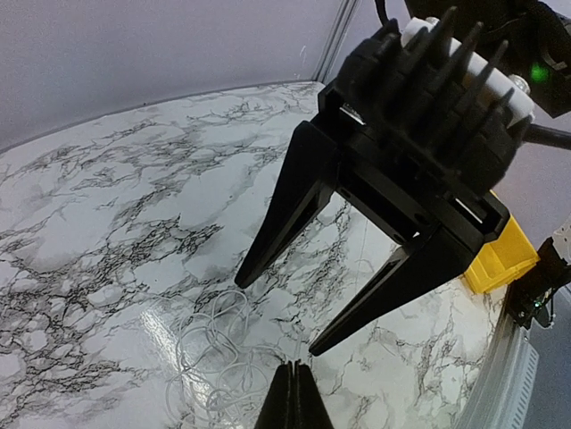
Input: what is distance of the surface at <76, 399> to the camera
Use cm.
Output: approx. 18.9cm
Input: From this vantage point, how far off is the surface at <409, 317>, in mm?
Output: approx. 360mm
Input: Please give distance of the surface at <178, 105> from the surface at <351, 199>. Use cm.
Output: approx. 48.8cm
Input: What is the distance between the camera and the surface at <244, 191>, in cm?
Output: approx. 42.3cm
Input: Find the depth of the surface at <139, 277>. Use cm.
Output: approx. 29.2cm
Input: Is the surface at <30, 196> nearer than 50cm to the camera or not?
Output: yep
